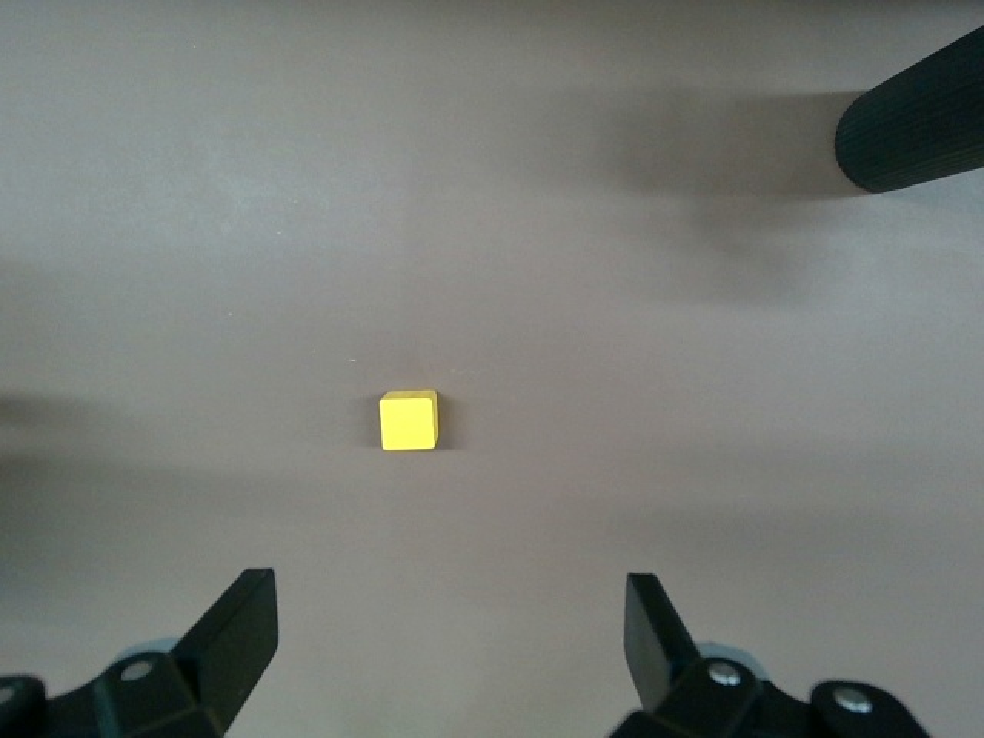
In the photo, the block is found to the left of the gripper.
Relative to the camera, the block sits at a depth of 54.8 centimeters.
